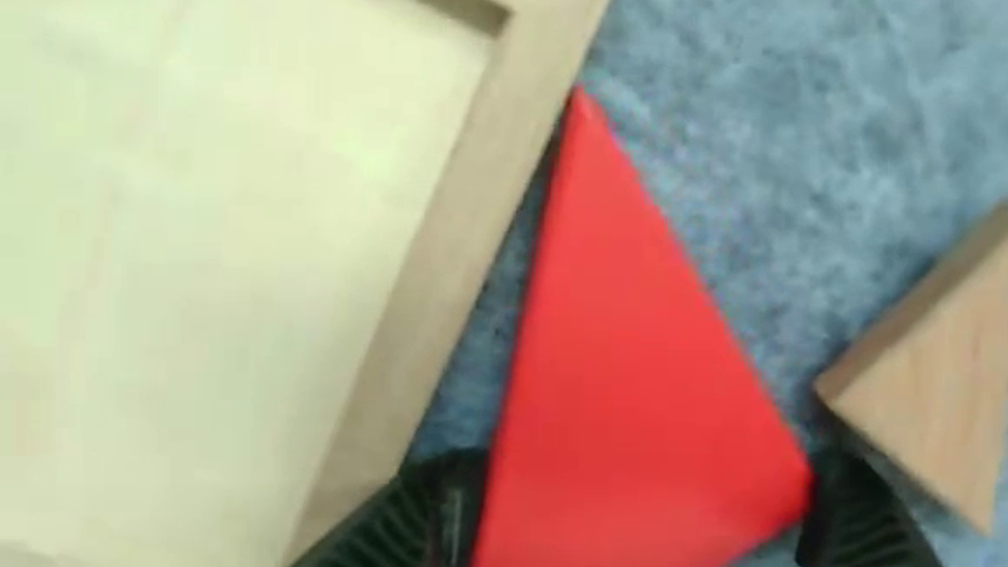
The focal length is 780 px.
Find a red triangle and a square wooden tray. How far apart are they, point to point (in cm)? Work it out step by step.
Red triangle: pixel (647, 463), depth ~ 10.6 cm
Square wooden tray: pixel (280, 112), depth ~ 10.1 cm
Gap in the image plane ~ 6.6 cm
Depth gap = 10.6 - 10.1 = 0.5 cm
Total distance = sqrt(gap in the image plane**2 + depth gap**2) = sqrt(6.6**2 + 0.5**2) = 6.6 cm
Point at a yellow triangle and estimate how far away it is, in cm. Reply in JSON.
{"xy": [921, 385], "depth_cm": 10.3}
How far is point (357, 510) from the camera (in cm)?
10.0
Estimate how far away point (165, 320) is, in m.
0.111
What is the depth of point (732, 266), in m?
0.109
